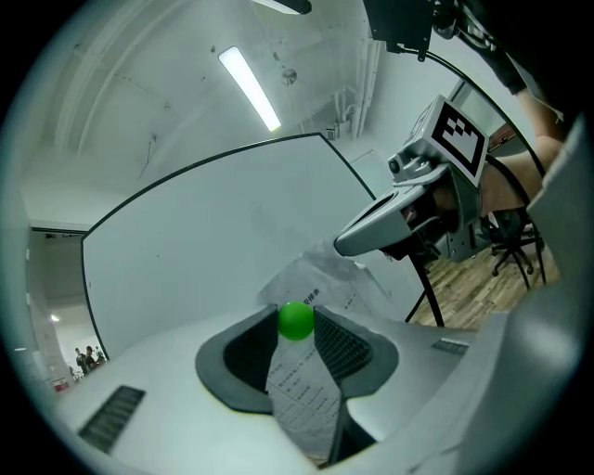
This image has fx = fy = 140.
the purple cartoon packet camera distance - not in view
more distant: the surface at <256, 332> or the surface at <225, 157> - the surface at <225, 157>
round green magnet pixel - <295, 319>
depth to the surface at <258, 132> - 2310 millimeters
